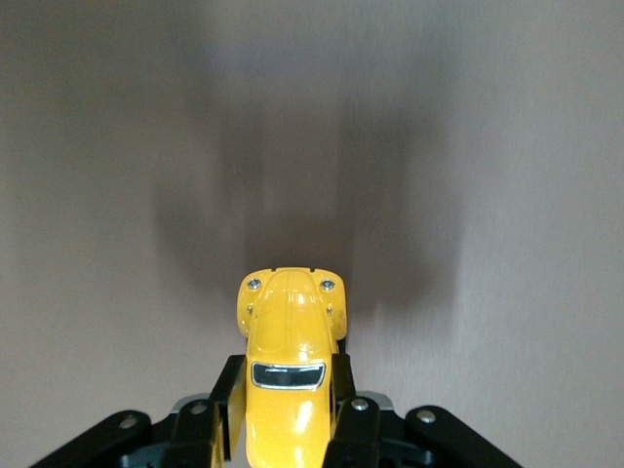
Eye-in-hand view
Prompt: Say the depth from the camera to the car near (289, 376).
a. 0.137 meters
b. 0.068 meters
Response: a

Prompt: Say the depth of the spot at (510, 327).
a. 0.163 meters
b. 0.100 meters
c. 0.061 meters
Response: a

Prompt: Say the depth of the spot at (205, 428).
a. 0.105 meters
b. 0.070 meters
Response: a

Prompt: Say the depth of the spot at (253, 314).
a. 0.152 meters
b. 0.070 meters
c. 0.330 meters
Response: a

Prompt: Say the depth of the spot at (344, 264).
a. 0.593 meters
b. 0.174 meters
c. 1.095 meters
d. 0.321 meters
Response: b

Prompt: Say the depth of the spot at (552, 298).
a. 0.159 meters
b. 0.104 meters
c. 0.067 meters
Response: a

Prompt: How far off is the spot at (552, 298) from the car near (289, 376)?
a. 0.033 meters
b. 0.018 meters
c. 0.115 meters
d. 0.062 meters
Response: c

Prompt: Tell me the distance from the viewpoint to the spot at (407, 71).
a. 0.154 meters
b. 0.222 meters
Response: a

